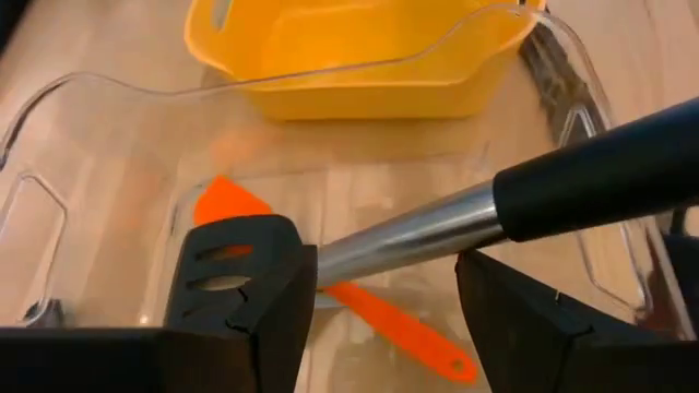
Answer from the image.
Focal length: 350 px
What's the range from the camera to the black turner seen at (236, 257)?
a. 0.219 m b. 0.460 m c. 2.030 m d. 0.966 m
a
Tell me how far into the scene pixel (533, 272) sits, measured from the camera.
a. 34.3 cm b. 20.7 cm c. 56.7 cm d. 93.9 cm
b
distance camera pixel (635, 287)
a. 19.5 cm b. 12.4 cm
a
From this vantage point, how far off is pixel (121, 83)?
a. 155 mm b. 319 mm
b
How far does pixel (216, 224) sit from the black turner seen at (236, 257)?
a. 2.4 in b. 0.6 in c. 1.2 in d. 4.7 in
c
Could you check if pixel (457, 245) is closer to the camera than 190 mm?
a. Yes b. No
a
